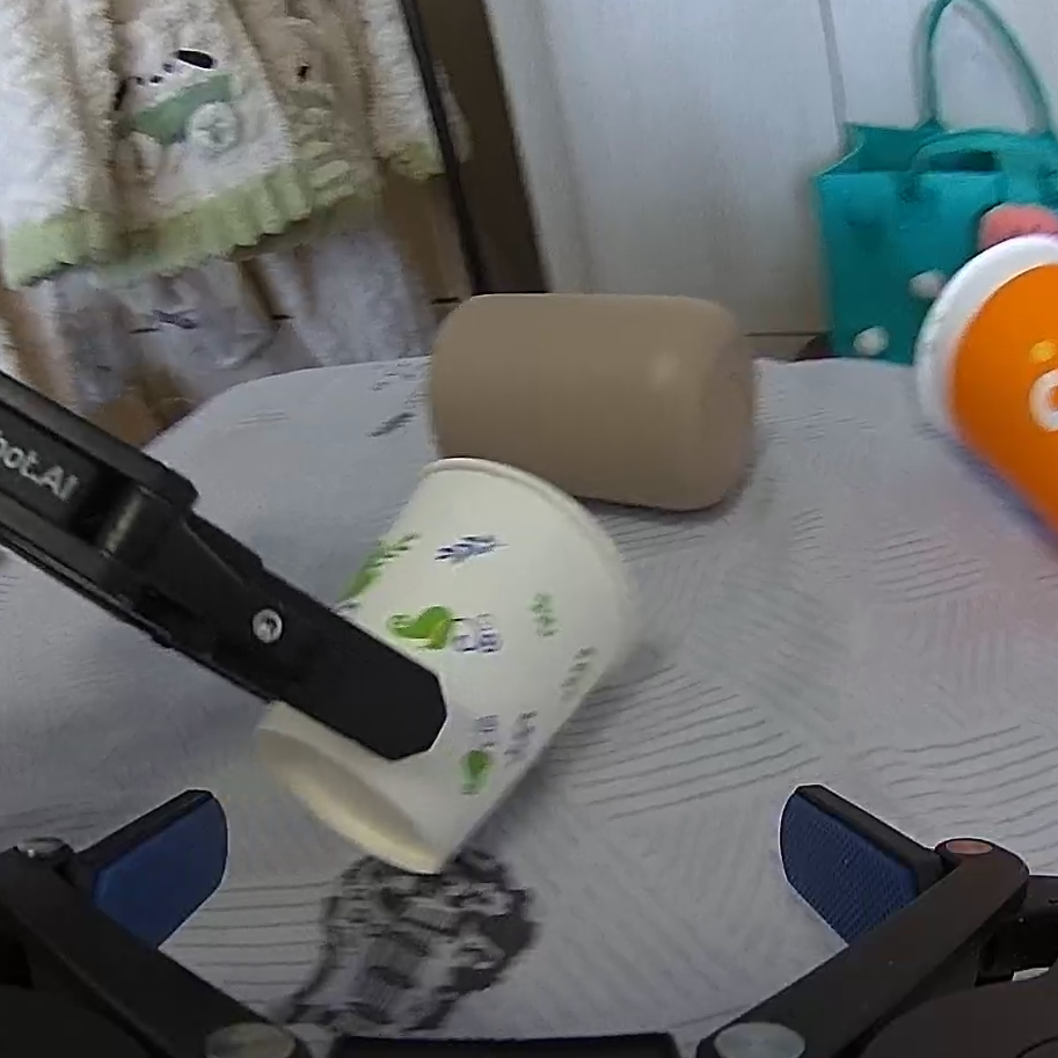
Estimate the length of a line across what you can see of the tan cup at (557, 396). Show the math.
Physical size ≈ 11.6 cm
Opposite edges: (431, 389), (753, 407)
Size in the image = sqrt((753 - 431)^2 + (407 - 389)^2) = 323 px
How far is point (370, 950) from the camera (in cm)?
18.5
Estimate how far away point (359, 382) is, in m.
0.475
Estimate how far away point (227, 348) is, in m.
1.278
